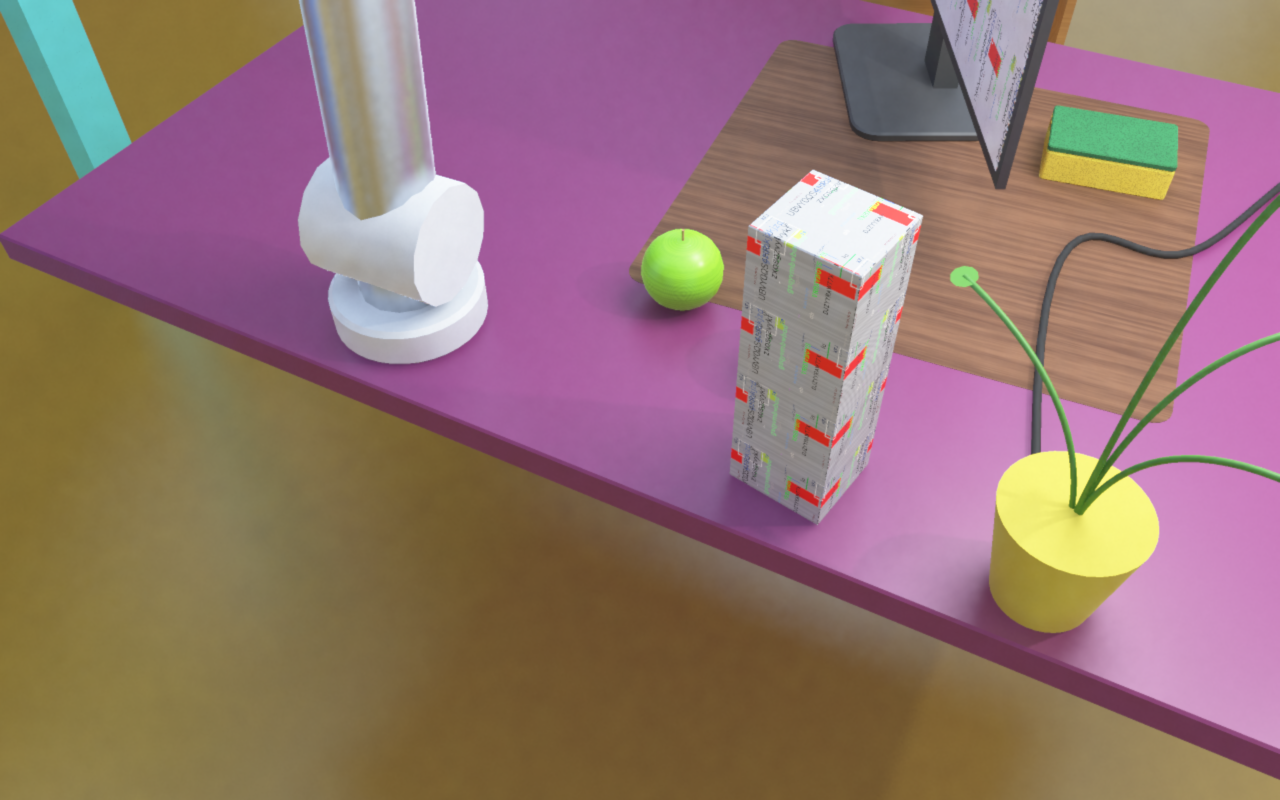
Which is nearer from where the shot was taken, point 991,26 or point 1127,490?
point 1127,490

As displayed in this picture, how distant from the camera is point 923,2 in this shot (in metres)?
2.324

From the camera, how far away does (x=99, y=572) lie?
150.6 cm

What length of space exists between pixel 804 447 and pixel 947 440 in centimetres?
15.3

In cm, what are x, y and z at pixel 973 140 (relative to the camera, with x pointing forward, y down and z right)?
(106.3, -25.5, 32.7)

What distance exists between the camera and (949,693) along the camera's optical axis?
1.365 m

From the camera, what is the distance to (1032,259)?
0.942m

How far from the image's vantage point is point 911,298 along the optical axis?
0.910 m

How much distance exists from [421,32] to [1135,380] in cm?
84.2

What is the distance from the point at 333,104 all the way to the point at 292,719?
0.889m

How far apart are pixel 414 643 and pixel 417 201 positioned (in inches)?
31.48

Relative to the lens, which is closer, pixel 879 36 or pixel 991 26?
pixel 991 26

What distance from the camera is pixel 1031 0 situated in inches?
30.98

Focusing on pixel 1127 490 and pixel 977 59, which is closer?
pixel 1127 490

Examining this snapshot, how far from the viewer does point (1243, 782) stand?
4.206ft

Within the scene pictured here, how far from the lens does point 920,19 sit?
48.53 inches

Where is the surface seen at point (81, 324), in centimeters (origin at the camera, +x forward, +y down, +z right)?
(185.2, -12.9, -95.5)
